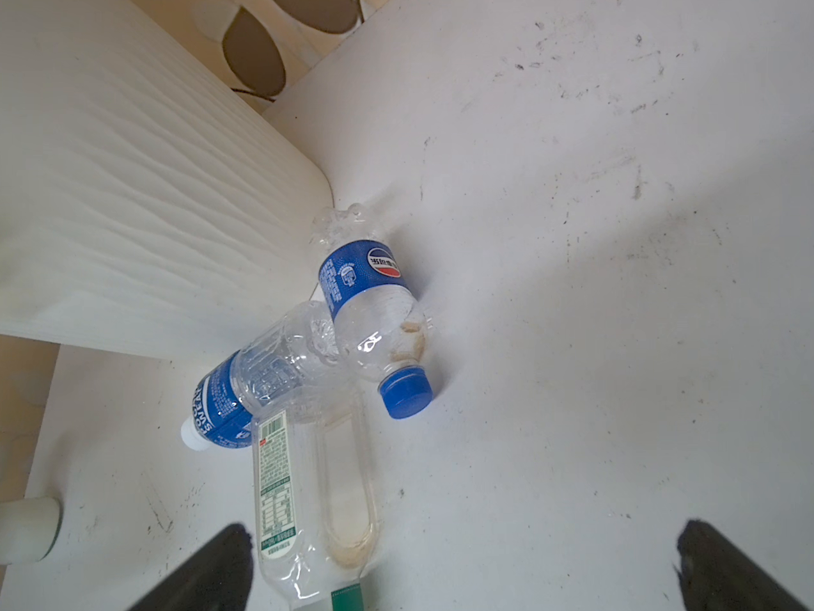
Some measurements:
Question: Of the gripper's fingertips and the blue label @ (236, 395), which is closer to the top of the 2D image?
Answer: the blue label @ (236, 395)

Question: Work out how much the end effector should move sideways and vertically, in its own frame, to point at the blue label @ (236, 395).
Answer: 16.7cm left, 10.7cm down

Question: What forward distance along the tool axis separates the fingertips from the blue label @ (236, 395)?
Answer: ~18.9cm

